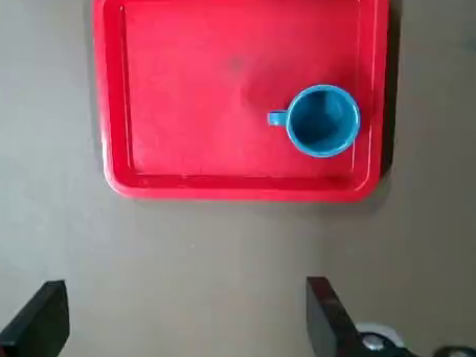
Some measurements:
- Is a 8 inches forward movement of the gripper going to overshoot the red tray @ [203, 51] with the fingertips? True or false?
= false
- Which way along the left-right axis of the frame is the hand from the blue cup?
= left
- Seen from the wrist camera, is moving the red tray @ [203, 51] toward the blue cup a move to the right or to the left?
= right
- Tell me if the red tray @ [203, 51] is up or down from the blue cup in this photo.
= up
